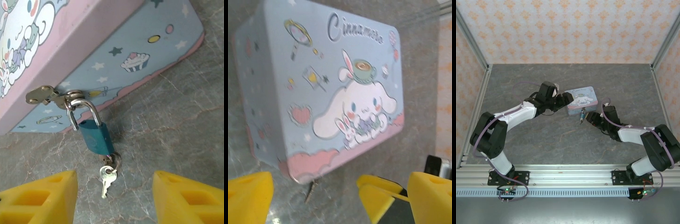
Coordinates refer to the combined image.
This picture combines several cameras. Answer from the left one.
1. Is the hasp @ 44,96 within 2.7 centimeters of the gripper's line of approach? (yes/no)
No
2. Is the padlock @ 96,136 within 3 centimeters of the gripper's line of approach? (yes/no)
Yes
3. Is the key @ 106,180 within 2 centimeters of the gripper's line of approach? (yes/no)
No
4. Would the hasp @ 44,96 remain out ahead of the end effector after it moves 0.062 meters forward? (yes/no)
No
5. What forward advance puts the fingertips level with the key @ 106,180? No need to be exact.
For the fingertips to be even with the key @ 106,180, the arm must advance 0.04 meters.
